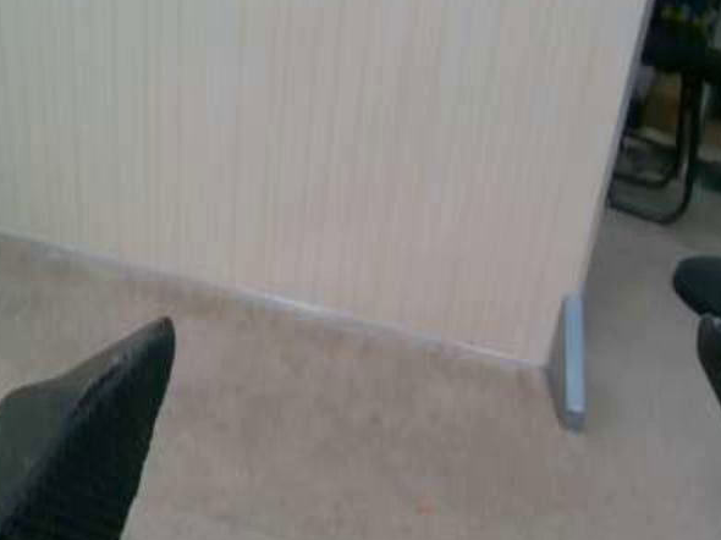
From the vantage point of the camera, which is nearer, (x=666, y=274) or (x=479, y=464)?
(x=479, y=464)

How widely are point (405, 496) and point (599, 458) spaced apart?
30.7 cm

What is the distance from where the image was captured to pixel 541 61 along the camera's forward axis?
84.9 cm

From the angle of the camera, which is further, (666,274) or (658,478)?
(666,274)

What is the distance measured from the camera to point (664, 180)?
7.352 ft

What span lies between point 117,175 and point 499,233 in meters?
0.619

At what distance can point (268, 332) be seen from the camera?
935mm

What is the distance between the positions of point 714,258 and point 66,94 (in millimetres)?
1522

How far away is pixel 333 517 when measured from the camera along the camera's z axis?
2.145ft

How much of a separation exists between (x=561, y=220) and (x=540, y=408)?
0.721 ft

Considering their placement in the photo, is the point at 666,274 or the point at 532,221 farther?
the point at 666,274

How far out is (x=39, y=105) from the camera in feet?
3.200

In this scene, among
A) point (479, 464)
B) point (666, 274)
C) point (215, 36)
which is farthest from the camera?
point (666, 274)

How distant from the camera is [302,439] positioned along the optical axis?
2.460 ft

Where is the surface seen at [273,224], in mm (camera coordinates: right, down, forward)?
(-142, -54, 983)

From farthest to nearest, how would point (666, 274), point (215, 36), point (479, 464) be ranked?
point (666, 274)
point (215, 36)
point (479, 464)

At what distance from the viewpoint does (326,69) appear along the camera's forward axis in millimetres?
896

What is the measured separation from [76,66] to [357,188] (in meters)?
0.453

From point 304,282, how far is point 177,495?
41.5 centimetres

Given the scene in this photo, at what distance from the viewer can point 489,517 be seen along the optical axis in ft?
2.253

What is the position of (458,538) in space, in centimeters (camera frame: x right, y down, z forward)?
(11.1, 22.7, 65.4)

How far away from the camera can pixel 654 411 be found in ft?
3.087

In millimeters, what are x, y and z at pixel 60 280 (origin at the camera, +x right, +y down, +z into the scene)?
(-476, 14, 964)
